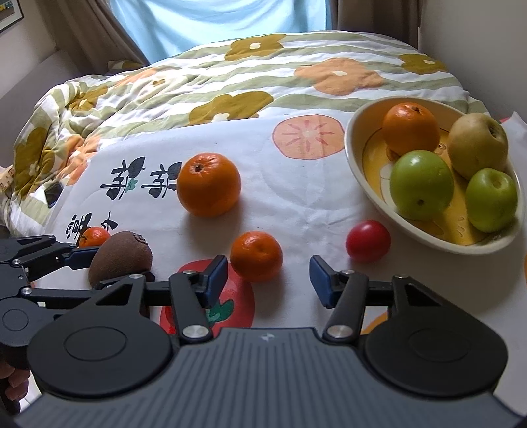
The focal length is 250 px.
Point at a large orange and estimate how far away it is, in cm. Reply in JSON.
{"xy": [208, 184], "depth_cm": 19.6}
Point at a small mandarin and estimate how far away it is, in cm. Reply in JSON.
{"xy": [256, 256], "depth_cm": 16.3}
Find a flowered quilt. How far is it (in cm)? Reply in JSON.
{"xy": [231, 82], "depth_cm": 76.6}
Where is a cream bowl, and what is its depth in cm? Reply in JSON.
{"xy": [356, 165], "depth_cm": 18.5}
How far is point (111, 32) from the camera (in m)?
1.020
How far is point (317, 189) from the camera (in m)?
0.221
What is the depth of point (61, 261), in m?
0.147
